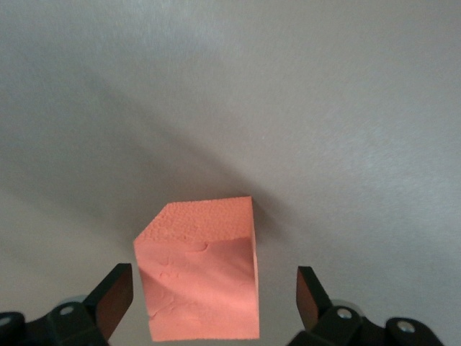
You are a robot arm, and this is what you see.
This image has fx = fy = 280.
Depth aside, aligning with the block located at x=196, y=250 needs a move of 0 inches to the left and 1 inch up.
